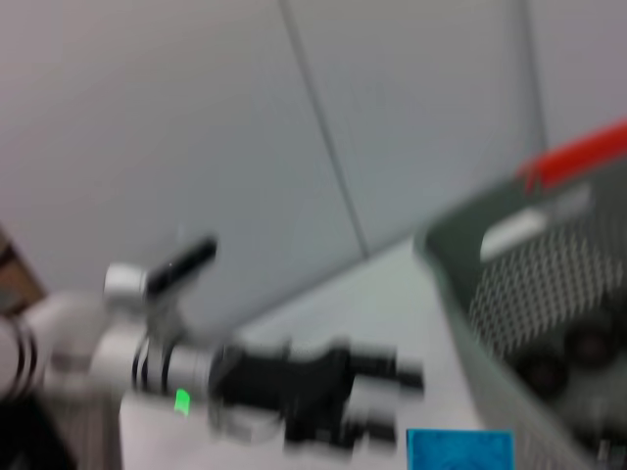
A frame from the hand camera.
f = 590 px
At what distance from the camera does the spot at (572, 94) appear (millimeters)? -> 731 mm.
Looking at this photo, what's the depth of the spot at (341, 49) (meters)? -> 0.726 m.
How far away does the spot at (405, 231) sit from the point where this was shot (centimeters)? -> 86.5 cm.
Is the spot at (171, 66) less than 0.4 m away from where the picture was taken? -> Nope.
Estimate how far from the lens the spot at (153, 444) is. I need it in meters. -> 0.689 m.
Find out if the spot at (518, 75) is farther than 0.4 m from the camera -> Yep.
